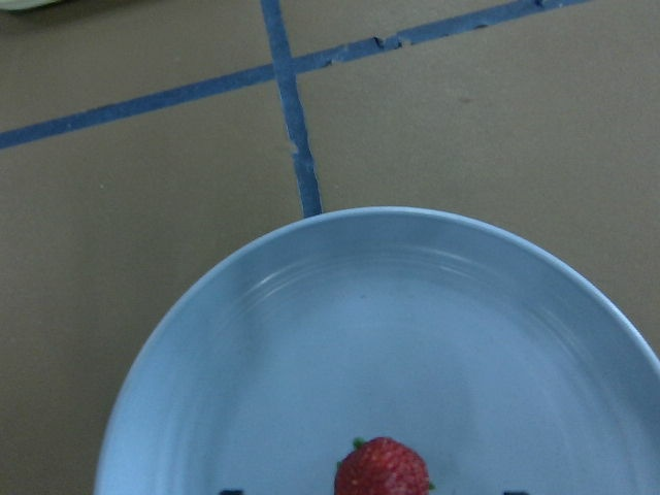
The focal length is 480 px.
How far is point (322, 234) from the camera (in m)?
0.186
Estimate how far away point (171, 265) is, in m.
0.215
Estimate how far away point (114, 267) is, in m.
0.219
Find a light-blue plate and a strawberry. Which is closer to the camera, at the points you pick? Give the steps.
Light-blue plate: pixel (420, 327), depth ≈ 19.1 cm
Strawberry: pixel (382, 466), depth ≈ 16.2 cm
Compare the depths: 16.2 < 19.1
Closer to the camera: strawberry
